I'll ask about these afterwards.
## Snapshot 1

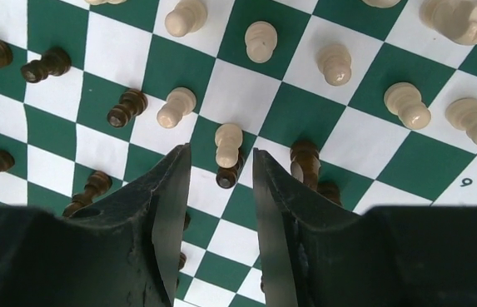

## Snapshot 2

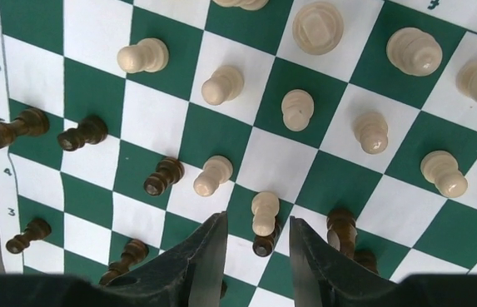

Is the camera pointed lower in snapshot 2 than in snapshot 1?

No.

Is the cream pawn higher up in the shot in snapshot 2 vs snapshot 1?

No.

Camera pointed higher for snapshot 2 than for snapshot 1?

Yes.

